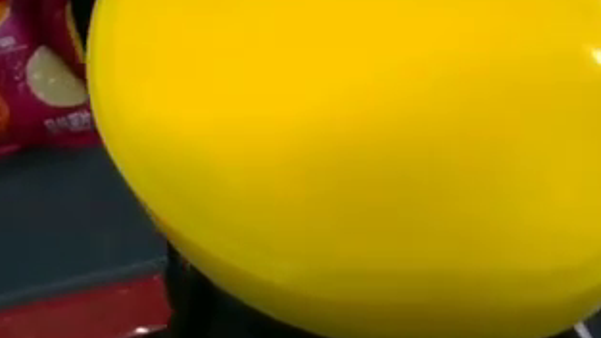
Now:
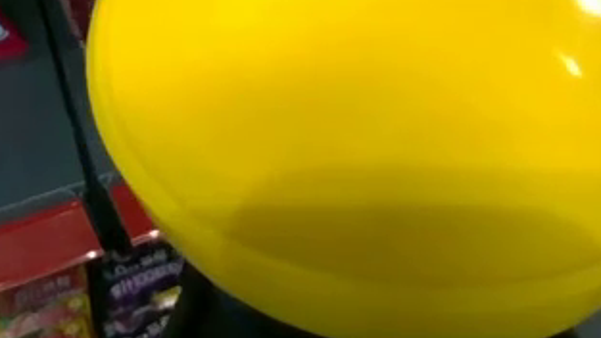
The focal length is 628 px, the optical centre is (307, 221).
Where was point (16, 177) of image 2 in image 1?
[109, 250]
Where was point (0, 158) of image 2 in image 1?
[98, 232]
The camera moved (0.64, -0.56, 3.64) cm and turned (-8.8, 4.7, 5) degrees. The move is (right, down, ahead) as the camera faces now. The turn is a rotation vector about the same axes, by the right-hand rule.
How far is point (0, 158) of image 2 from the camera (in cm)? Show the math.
Match in image 1: (98, 232)
Lens distortion: small
Without the rotation = (98, 232) rotated by (8.8, -4.7, -5) degrees = (35, 155)
Shift in x = 35 - 0 = 35 px
Pixels from centre = 35 - 307 = -272 px
Depth = (focal length × move right - pixels from centre × move ahead) / shift = (628 × 0.64 - (-272) × 3.64) / 35 = (401.92 - (-990.08)) / 35 = 1392 / 35 = 39.8 cm
